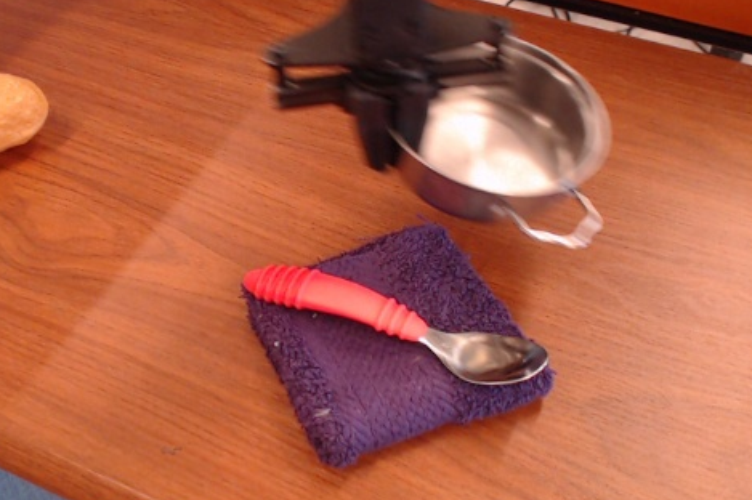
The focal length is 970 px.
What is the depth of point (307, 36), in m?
0.40
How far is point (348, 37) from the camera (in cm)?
40.2
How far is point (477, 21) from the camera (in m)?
0.40
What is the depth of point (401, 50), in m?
0.39
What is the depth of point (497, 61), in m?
0.41
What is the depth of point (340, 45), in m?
0.40
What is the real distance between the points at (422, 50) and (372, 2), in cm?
3.3
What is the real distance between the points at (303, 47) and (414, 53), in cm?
4.6
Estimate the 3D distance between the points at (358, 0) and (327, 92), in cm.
5.1
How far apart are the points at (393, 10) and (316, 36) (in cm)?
4.2
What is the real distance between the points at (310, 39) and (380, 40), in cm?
3.3
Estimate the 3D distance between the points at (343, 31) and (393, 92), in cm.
3.4
